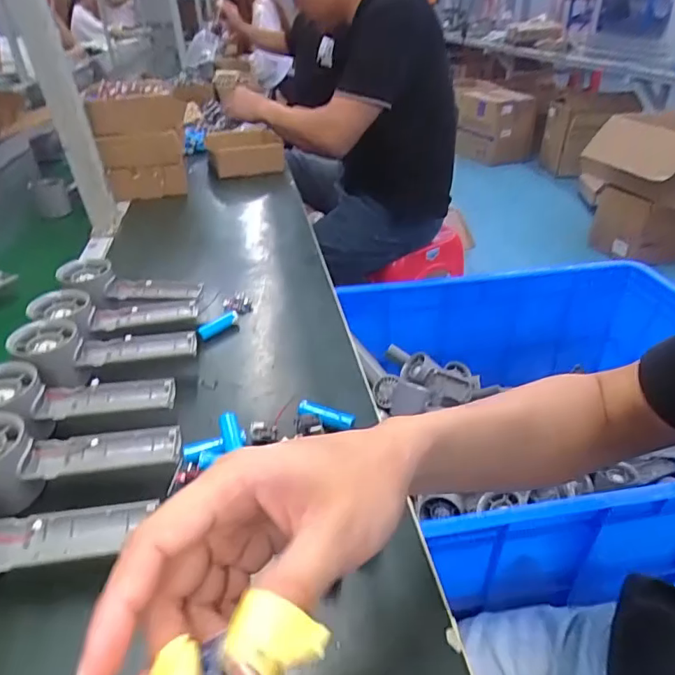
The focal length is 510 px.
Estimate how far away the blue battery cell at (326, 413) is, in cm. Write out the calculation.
Opposite edges: (297, 407), (354, 425)
Real size ≈ 5.1 cm
Apparent size = √((354 - 297)² + (425 - 407)²) = 60 px
Distance from the camera = focal length · real size / apparent size = 510 · 5.1 / 60 = 43.4 cm
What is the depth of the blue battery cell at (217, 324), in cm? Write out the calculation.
Opposite edges: (197, 336), (238, 315)
Real size ≈ 5.0 cm
Apparent size = √((238 - 197)² + (336 - 315)²) = 46 px
Distance from the camera = focal length · real size / apparent size = 510 · 5.0 / 46 = 55.4 cm
